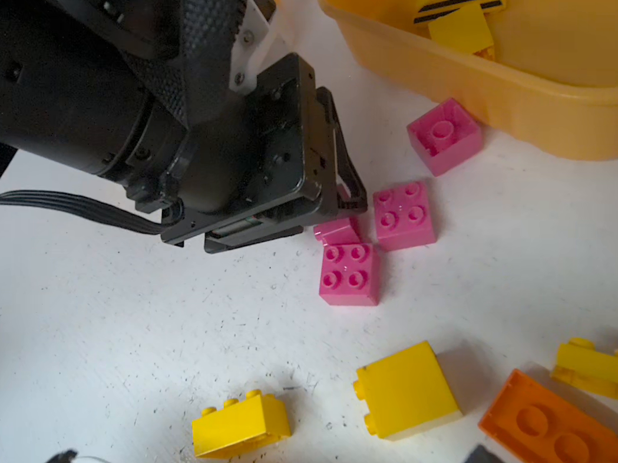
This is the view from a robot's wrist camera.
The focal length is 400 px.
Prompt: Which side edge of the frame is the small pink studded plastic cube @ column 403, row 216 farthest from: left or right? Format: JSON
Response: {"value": "left"}

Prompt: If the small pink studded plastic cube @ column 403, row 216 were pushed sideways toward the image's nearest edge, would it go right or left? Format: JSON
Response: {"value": "right"}

